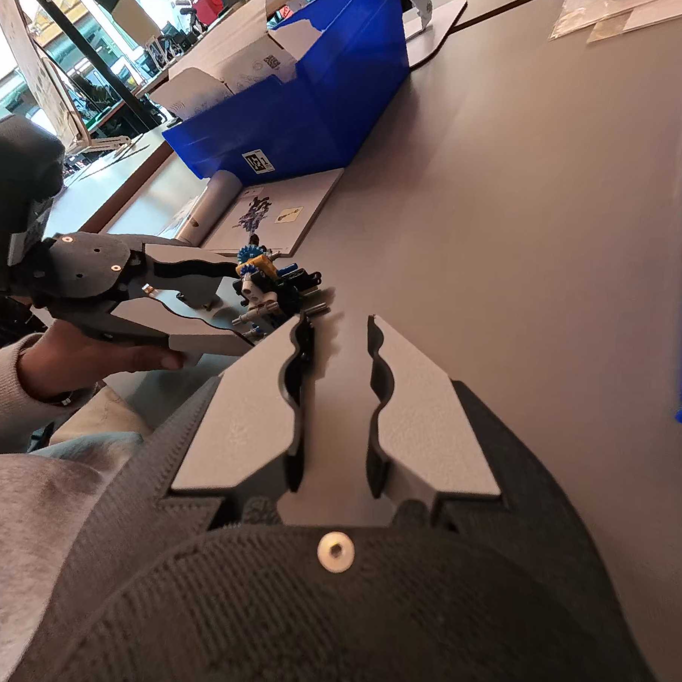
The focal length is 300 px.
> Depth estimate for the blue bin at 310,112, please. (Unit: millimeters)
~297 mm
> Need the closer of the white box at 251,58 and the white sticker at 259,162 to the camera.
The white box
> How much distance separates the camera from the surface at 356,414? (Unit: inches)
~7.1 in
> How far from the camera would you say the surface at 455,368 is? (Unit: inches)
~6.6 in
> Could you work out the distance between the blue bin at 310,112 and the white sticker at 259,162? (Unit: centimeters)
~12.5 cm
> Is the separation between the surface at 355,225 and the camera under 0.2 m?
No
